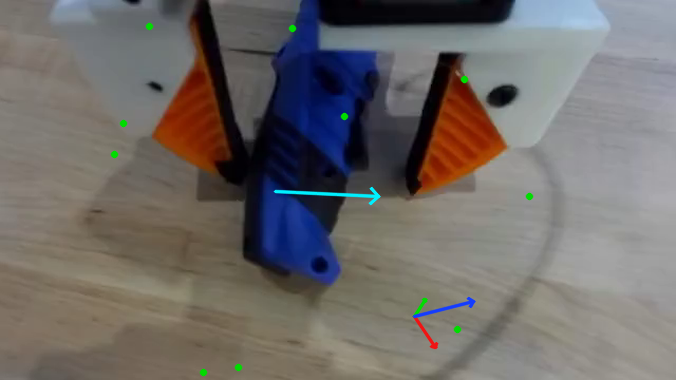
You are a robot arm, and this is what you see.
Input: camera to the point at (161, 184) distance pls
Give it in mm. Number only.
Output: 206
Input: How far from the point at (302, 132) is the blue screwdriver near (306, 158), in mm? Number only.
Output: 12
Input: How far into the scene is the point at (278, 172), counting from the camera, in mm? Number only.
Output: 166
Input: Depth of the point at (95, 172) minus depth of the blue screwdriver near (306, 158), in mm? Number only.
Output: 42
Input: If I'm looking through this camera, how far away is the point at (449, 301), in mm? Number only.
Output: 179
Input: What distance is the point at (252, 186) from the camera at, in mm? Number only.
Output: 170
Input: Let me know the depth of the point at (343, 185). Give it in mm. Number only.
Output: 174
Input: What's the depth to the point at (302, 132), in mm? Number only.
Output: 170
